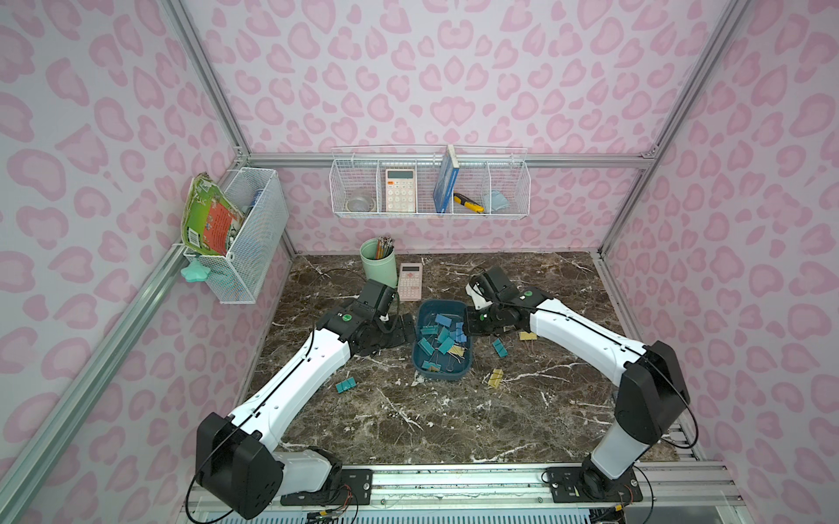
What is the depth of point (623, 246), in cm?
116.9
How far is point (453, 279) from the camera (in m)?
1.15
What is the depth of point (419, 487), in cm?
76.2
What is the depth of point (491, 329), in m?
0.74
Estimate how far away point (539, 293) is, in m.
0.63
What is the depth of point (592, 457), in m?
0.65
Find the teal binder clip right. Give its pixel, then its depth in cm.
(502, 350), 95.9 cm
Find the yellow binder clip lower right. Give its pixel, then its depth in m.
(497, 374), 0.914 m
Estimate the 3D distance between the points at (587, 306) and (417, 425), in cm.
65.9
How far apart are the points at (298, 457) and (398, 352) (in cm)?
43.4
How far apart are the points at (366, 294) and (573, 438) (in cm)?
63.8
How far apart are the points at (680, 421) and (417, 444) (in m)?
0.71
